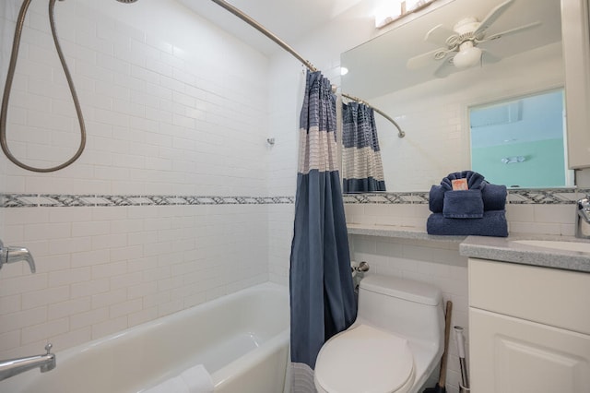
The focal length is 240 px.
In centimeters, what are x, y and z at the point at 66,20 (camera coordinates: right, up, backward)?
(-120, 92, -127)

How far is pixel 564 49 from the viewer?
102 centimetres

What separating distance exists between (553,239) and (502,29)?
3.51 feet

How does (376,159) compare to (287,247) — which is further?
(287,247)

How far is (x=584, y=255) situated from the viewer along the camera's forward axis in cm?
67

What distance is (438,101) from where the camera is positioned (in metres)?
1.44

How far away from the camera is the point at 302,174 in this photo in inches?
55.7

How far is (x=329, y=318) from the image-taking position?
139cm

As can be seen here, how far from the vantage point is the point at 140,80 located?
1.52 m

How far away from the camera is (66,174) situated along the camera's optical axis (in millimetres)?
1260

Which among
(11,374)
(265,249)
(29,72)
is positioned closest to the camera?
(11,374)

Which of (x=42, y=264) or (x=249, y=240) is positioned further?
(x=249, y=240)

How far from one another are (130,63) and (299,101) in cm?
106

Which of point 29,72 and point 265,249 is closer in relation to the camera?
point 29,72

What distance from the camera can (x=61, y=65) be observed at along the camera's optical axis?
1.24 metres

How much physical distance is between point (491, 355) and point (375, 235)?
30.4 inches

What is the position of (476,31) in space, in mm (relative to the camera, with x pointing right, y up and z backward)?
(985, 895, -1311)

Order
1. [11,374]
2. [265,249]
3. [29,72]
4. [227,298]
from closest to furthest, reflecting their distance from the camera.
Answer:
[11,374] → [29,72] → [227,298] → [265,249]

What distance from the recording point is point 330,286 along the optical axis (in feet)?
4.51

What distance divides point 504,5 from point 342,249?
60.7 inches

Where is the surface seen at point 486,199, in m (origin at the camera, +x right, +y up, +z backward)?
(0.89, -0.01, -1.12)

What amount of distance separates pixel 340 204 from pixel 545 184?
956 mm

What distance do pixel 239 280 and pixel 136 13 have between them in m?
2.00
